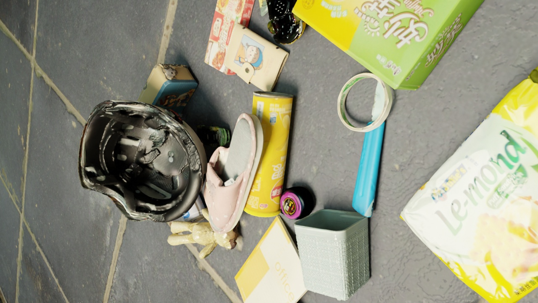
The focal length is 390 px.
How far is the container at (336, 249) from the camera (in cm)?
59.9
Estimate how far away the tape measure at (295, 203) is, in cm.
66.7
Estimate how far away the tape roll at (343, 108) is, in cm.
56.4
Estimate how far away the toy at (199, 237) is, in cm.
80.6
